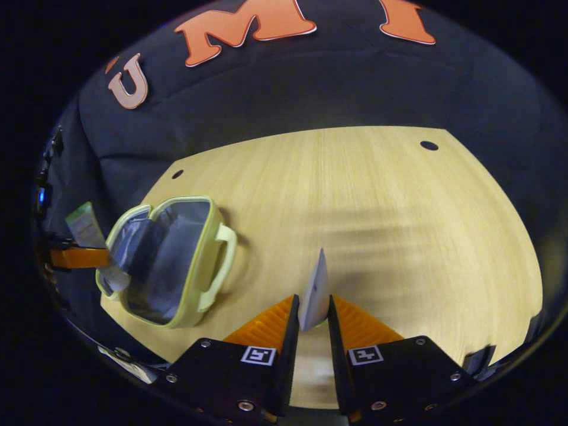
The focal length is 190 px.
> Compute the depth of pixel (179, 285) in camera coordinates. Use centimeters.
~30.5 centimeters
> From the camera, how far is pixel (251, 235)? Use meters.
~0.368 meters
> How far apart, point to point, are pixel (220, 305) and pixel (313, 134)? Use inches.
~23.5 inches
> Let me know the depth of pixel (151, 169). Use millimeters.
~777 millimeters
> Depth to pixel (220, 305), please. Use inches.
~11.0 inches
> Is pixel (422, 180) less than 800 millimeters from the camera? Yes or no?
Yes
